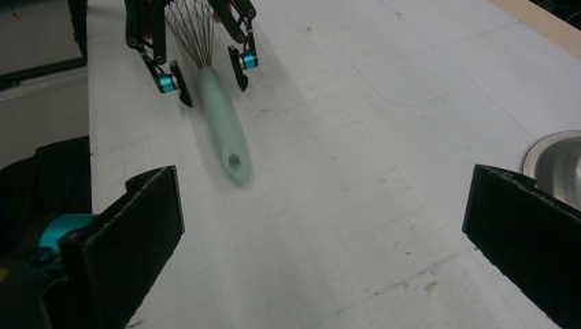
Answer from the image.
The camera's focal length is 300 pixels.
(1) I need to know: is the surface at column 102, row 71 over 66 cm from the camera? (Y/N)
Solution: N
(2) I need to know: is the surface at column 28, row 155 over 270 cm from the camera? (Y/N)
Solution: N
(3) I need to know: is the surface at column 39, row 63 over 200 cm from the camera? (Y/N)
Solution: N
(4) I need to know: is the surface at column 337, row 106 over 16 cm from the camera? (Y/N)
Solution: Y
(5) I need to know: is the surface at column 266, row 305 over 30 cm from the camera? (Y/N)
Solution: N
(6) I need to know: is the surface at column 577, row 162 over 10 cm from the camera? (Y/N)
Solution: Y
